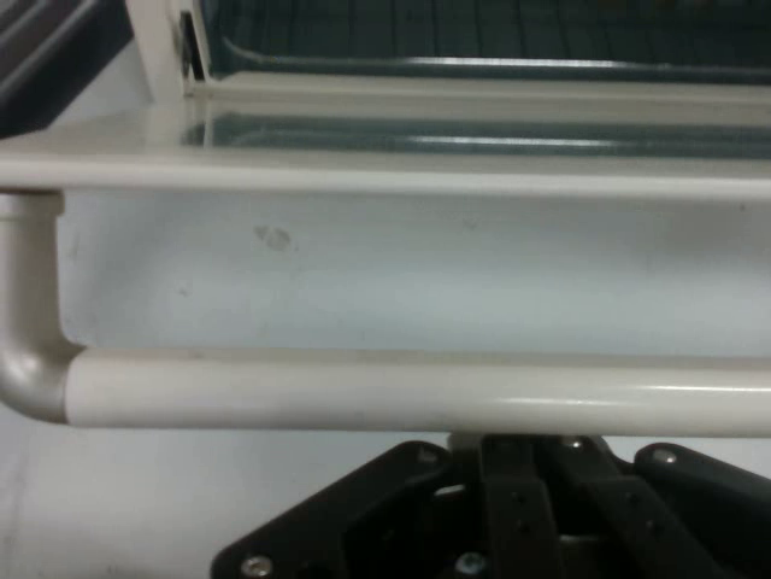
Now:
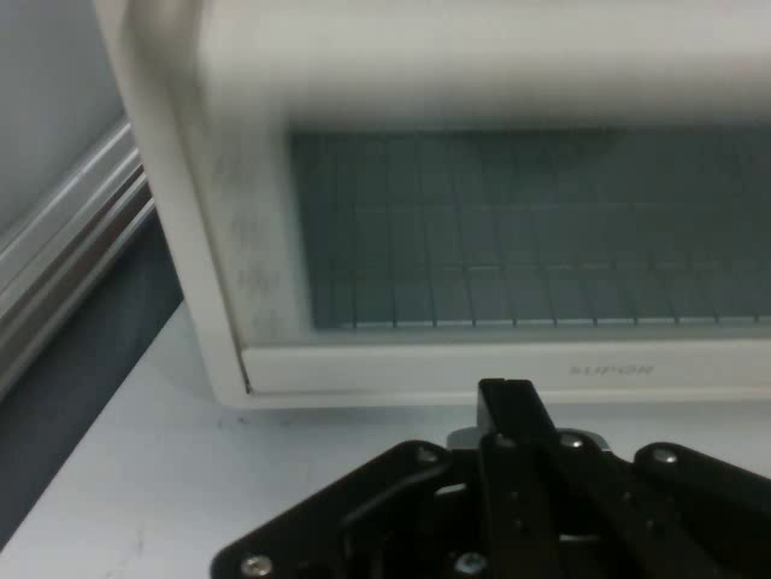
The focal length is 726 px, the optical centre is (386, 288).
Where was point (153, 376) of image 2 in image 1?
[92, 109]
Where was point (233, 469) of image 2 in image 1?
[171, 192]
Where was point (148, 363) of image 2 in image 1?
[88, 97]
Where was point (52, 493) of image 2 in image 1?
out of view
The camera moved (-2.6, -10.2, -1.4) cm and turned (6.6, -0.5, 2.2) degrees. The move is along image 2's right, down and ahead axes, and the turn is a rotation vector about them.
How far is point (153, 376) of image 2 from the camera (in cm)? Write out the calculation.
In image 1: (92, 109)
Lens distortion: small
Without the rotation = (92, 109) rotated by (-6.6, 0.5, -2.2) degrees = (100, 207)
Shift in y = 207 − 376 = -169 px
Pixels from centre = 207 − 288 = -81 px
Depth = (focal length × move down − pixels from centre × move ahead) / shift = (726 × (-10.2) − (-81) × (-1.4)) / (-169) = (-7405.2 − 113.4) / (-169) = -7518.6 / (-169) = 44.5 cm
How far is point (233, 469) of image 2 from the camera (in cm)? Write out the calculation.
In image 1: (171, 192)
Lens distortion: small
Without the rotation = (171, 192) rotated by (-6.6, 0.5, -2.2) degrees = (178, 284)
Shift in y = 284 − 469 = -185 px
Pixels from centre = 284 − 288 = -4 px
Depth = (focal length × move down − pixels from centre × move ahead) / shift = (726 × (-10.2) − (-4) × (-1.4)) / (-185) = (-7405.2 − 5.6) / (-185) = -7410.8 / (-185) = 40.1 cm
